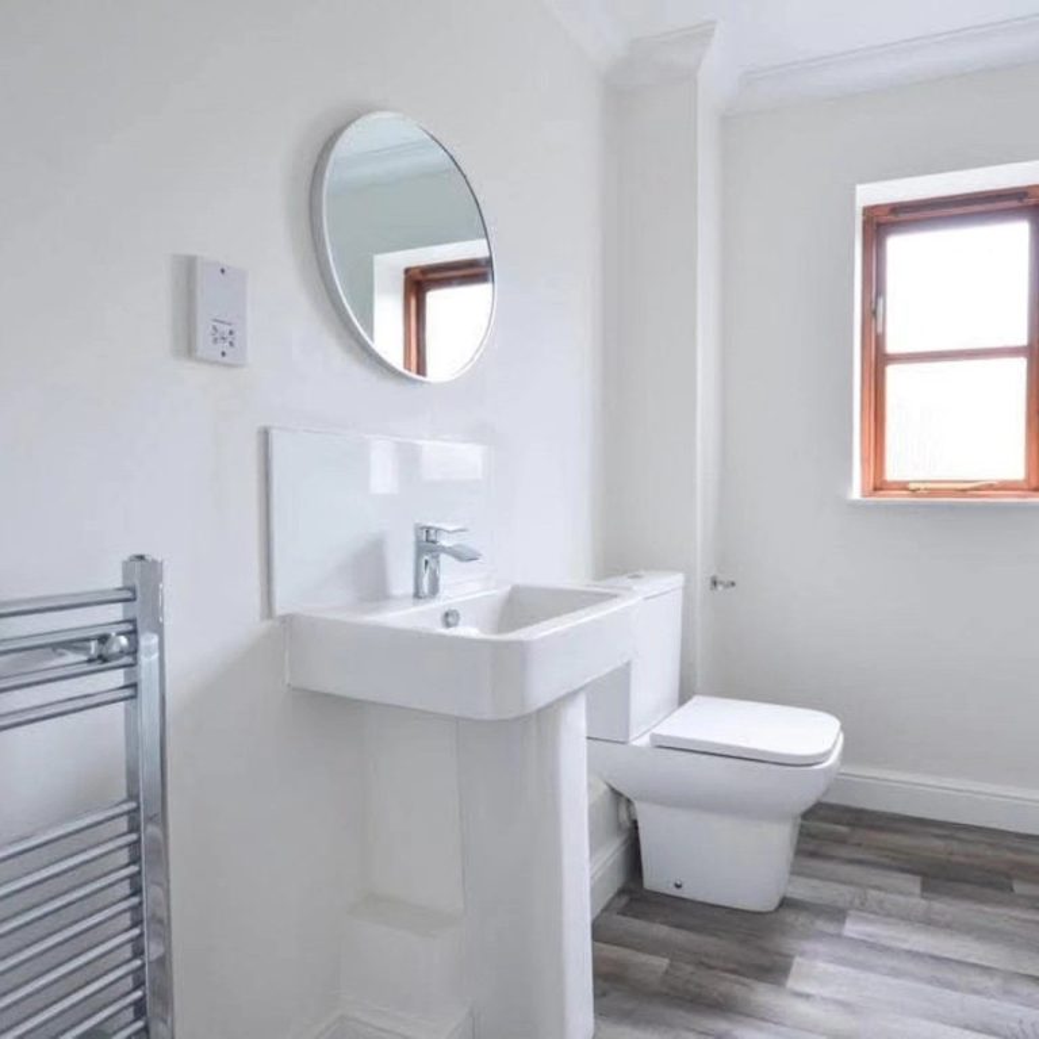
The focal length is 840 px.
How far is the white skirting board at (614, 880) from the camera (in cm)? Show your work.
Edges: (635, 829), (594, 920)
Real size: about 25.6 cm
Apparent size = sqrt((635 - 594)^2 + (920 - 829)^2) = 100 px
Depth = focal length * real size / apparent size = 840 * 25.6 / 100 = 215.0 cm
